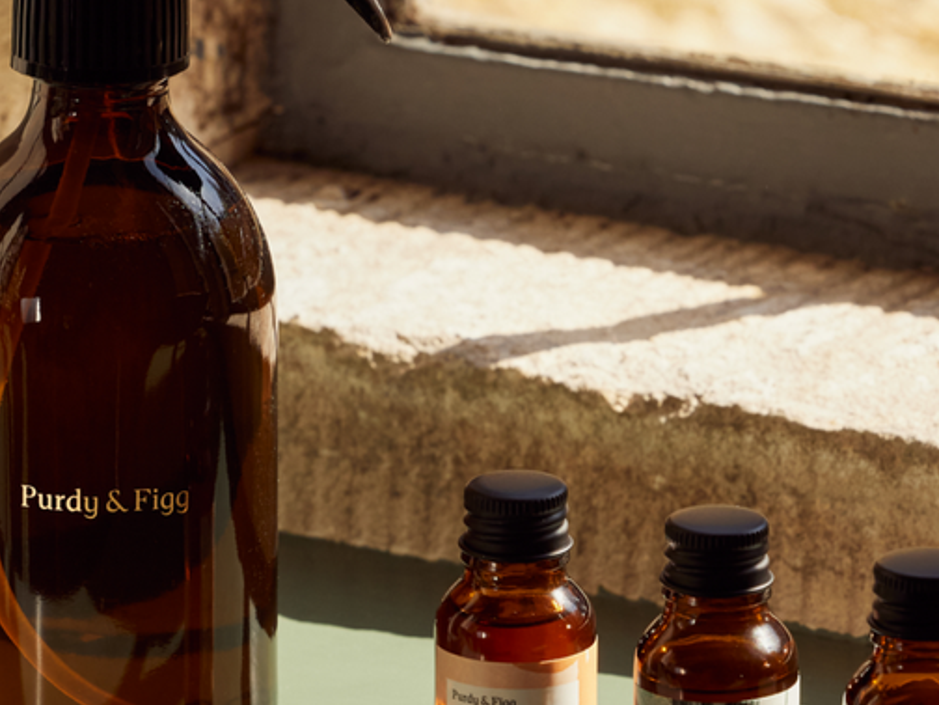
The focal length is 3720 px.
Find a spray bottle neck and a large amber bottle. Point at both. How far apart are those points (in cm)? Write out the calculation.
Spray bottle neck: at (101, 17), depth ≈ 78.0 cm
Large amber bottle: at (112, 310), depth ≈ 80.1 cm
Offset across the image ≈ 6.1 cm
Depth offset = 80.1 - 78.0 = 2.1 cm
Straight-line distance = √(offset across the image² + depth offset²) = √(6.1² + 2.1²) = 6.5 cm
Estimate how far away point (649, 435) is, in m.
0.95
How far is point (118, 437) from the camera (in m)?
0.80
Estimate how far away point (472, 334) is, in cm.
99.0
